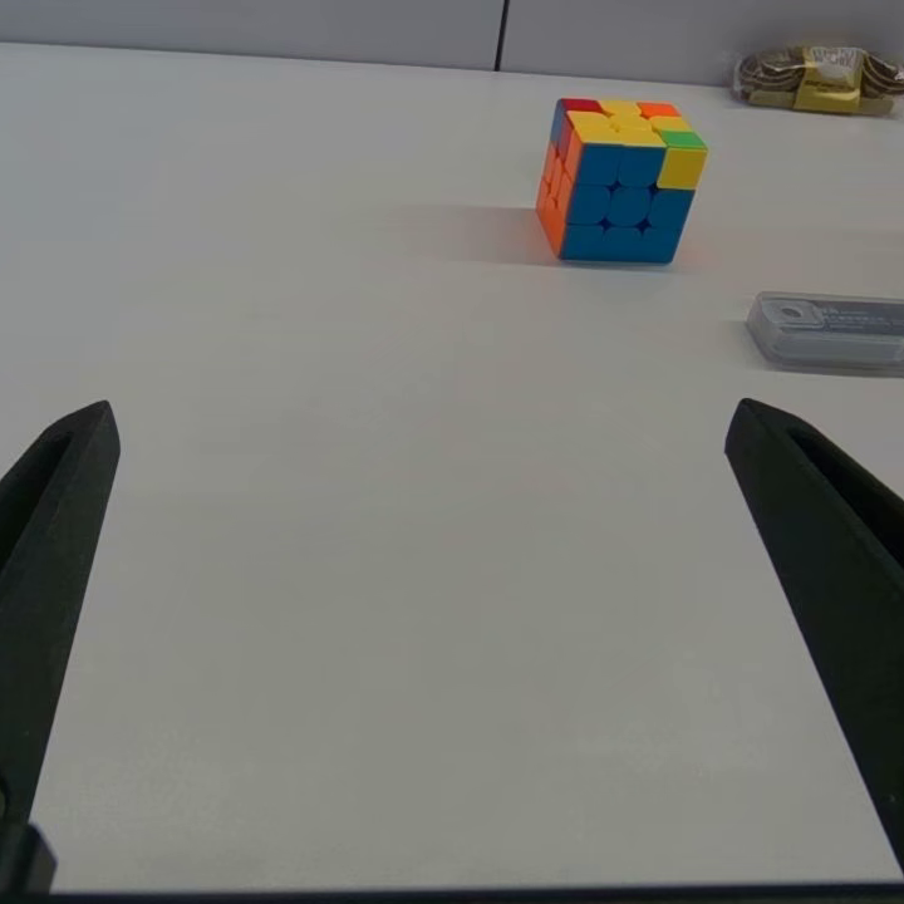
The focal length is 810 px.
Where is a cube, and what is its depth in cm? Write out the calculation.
Pixel: (625, 155)
Edges: (613, 260), (629, 100)
Apparent span = sqrt((629 - 613)^2 + (260 - 100)^2) = 161 px
True span: about 7.3 cm
Depth = focal length * true span / apparent span = 810 * 7.3 / 161 = 36.7 cm
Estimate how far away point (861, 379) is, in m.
0.318
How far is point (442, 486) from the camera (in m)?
0.260
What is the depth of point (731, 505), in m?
0.260
